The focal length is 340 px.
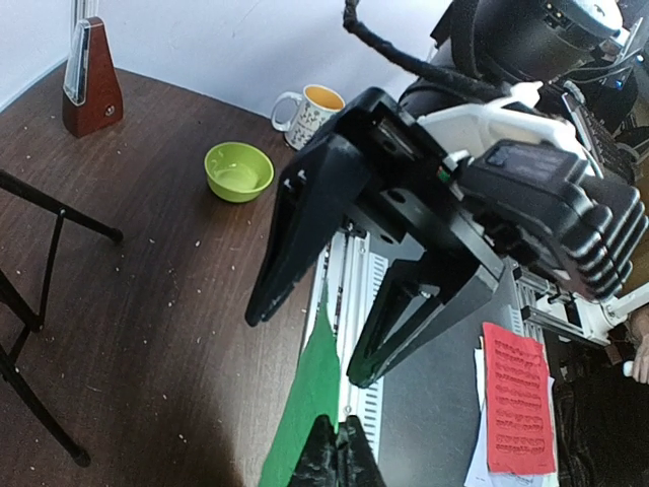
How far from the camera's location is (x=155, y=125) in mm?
558

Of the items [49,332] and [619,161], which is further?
[619,161]

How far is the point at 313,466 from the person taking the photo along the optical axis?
0.066 metres

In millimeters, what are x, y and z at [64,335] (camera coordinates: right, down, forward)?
(-331, 100, 323)

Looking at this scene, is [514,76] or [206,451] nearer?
[514,76]

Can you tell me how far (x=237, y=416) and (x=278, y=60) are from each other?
26.66 inches

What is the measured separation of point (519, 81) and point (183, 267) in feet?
1.456

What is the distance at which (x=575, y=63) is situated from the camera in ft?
0.352

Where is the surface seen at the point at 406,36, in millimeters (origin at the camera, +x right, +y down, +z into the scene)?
(148, -442, 587)

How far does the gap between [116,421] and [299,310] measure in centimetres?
29.2

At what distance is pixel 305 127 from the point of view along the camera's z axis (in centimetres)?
62.9

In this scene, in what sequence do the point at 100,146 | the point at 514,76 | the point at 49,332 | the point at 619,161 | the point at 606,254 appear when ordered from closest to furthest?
the point at 606,254
the point at 514,76
the point at 49,332
the point at 100,146
the point at 619,161

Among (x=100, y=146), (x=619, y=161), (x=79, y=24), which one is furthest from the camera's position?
(x=619, y=161)

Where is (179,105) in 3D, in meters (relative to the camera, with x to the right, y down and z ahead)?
(-0.316, -0.307, 0.612)

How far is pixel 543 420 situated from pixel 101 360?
0.762 meters

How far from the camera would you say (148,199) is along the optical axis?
1.554 feet

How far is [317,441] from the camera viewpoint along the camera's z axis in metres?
0.076

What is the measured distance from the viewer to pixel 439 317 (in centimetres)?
14.5

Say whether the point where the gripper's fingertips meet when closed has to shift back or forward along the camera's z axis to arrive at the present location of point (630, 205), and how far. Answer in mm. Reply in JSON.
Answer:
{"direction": "back", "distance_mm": 35}

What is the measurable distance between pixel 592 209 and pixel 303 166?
0.372 ft

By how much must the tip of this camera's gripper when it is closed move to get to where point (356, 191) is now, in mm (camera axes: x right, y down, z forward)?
(7, -75, 29)

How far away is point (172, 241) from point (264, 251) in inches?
5.50

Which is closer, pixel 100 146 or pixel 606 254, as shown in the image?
pixel 606 254

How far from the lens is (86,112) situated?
44.6 centimetres

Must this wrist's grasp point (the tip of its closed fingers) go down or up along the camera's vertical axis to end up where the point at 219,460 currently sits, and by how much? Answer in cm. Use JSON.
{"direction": "down", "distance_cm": 18.7}

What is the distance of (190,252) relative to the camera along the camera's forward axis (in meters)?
0.462

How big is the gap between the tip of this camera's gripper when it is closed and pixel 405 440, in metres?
0.415
